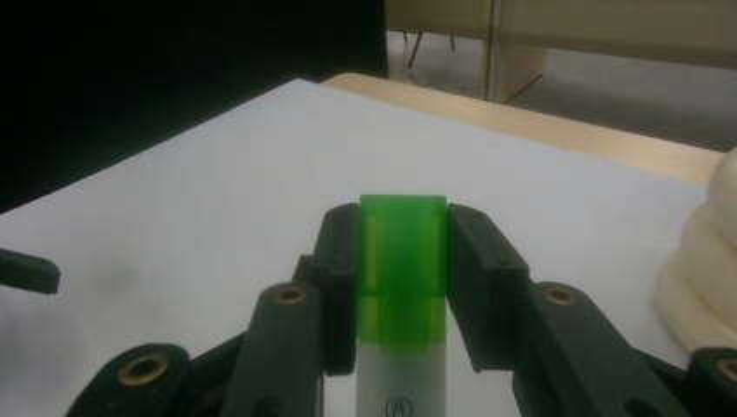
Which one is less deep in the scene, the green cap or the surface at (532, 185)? the green cap
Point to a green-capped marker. (400, 287)
